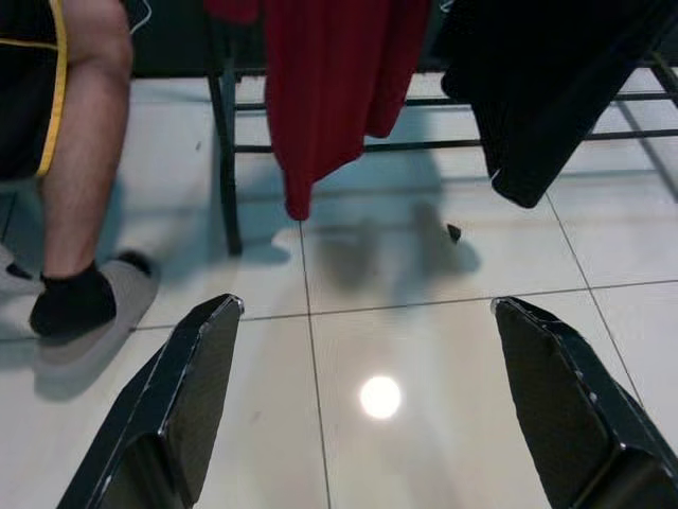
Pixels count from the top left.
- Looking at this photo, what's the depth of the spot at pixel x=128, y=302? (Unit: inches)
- 29.4 in
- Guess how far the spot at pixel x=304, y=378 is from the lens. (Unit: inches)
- 29.8 in
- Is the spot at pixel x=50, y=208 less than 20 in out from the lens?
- no
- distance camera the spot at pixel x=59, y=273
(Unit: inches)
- 24.5 in
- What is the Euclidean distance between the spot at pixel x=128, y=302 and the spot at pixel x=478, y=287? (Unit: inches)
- 25.8 in
